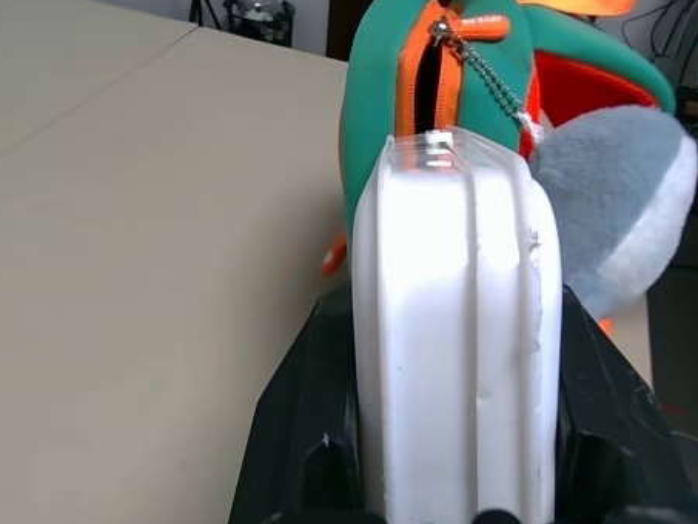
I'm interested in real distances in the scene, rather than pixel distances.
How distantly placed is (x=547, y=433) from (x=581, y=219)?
14.1 centimetres

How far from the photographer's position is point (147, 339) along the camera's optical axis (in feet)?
1.36

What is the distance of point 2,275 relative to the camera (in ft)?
1.44

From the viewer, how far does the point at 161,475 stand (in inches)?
13.44

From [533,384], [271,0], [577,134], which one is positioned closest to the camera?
[533,384]

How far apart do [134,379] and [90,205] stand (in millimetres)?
187

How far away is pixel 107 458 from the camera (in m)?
0.34

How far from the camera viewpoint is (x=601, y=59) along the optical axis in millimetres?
273

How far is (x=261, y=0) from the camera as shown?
243.1 cm

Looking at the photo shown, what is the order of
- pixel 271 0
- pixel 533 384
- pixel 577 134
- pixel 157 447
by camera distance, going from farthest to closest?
pixel 271 0 > pixel 157 447 > pixel 577 134 > pixel 533 384

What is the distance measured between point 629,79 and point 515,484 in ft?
0.82

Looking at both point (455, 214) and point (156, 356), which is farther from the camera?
point (156, 356)

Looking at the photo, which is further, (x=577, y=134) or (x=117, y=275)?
(x=117, y=275)

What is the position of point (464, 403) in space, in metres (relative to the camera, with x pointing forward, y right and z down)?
(0.082, 0.016, 0.019)

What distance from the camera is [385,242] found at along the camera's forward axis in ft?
0.28

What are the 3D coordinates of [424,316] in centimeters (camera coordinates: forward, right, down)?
(8.2, 1.1, 0.8)

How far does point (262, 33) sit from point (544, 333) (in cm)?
257.1

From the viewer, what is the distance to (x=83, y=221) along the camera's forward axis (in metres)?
0.50

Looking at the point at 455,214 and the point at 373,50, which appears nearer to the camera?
the point at 455,214

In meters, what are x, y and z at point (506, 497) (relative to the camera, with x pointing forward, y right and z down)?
(0.082, 0.022, 0.033)

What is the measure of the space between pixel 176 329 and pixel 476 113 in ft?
0.88

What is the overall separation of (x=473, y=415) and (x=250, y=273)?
0.40 meters

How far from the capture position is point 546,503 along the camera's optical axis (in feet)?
0.27
